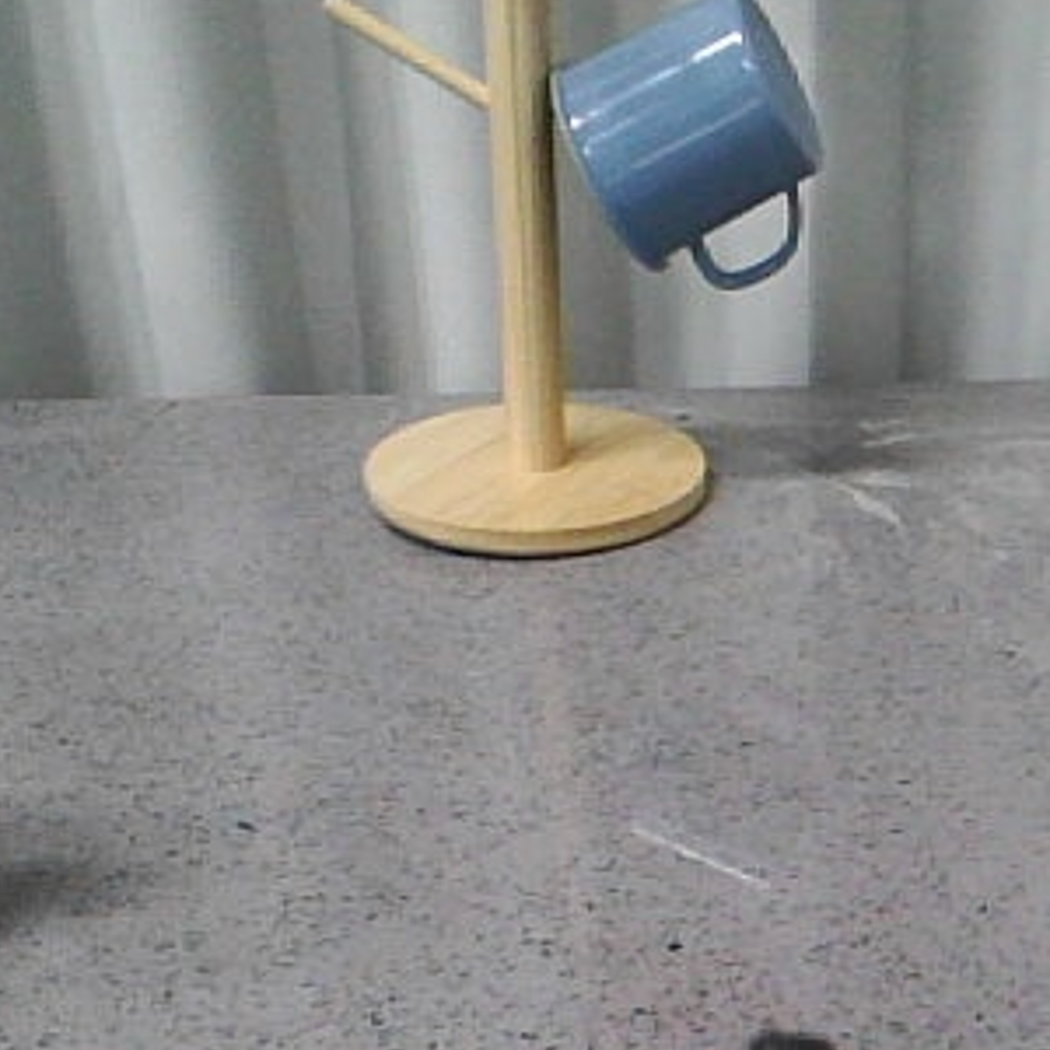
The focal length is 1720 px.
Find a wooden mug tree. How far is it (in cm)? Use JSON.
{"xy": [526, 474], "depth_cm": 63.0}
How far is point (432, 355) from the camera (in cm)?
76.3
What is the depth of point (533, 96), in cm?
55.9
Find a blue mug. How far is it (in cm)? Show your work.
Position in the image: (684, 120)
Edges: (603, 203), (806, 100)
Apparent size = √((806 - 603)² + (203 - 100)²) = 228 px
Physical size ≈ 7.7 cm
Depth = focal length · physical size / apparent size = 1720 · 7.7 / 228 = 58.1 cm
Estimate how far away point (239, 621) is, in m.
0.55
